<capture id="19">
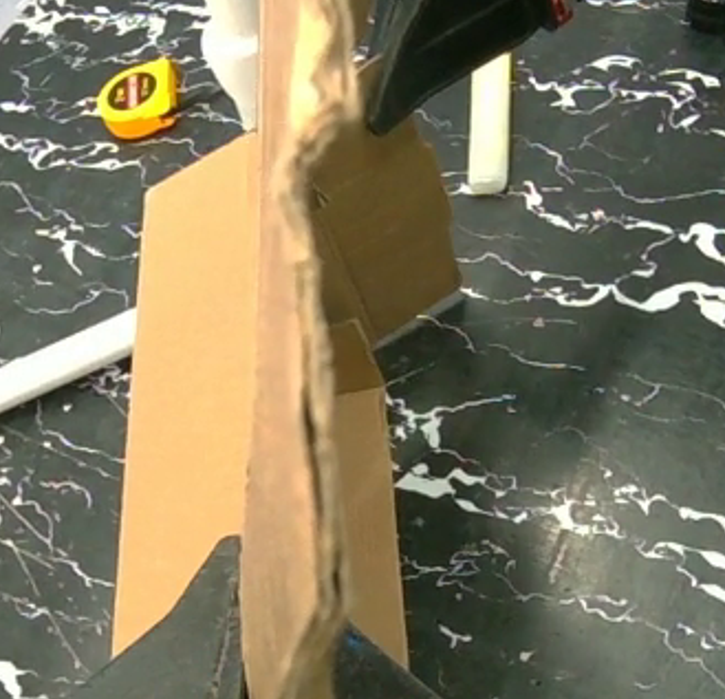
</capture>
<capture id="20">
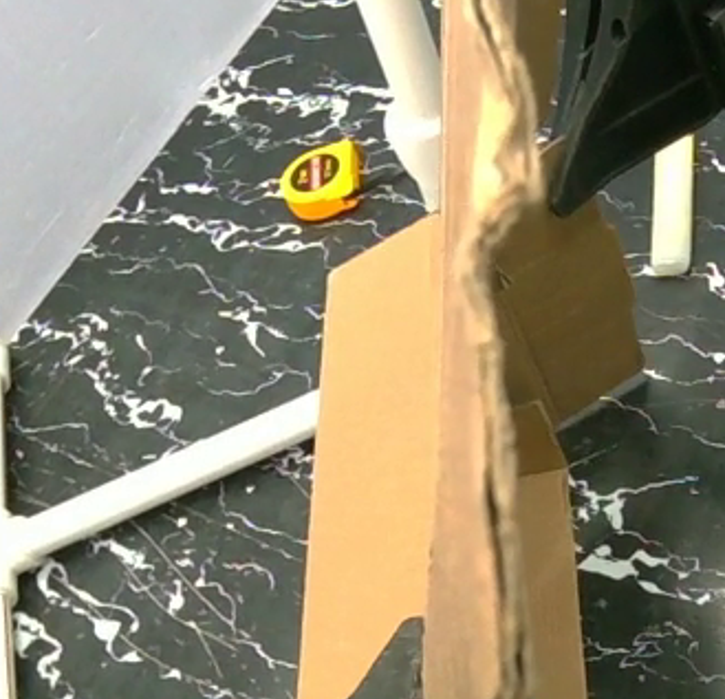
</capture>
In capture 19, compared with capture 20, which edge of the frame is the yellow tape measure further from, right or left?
Right
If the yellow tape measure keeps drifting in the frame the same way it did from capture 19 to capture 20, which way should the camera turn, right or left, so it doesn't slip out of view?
Right
